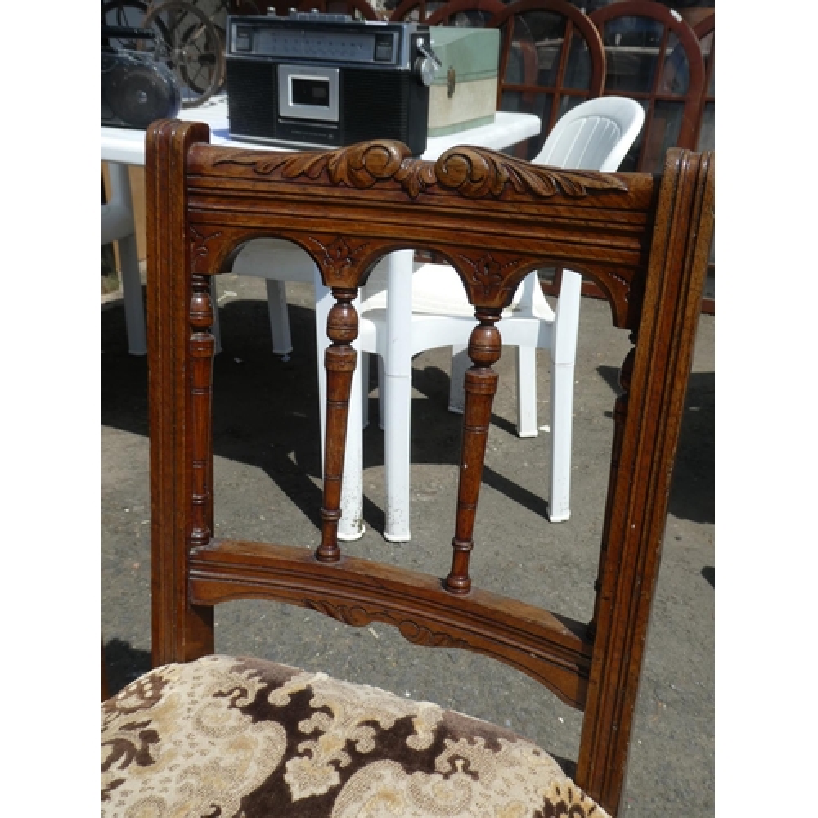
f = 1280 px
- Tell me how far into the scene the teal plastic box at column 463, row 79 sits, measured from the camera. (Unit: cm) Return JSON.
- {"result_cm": 234}
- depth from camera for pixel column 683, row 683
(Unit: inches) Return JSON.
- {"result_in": 79}
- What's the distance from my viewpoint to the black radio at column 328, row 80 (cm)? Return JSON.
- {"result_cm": 211}
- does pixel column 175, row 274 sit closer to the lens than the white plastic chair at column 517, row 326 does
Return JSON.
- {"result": true}
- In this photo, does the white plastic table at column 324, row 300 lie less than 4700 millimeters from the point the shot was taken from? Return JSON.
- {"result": true}
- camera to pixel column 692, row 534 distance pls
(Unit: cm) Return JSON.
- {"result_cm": 238}
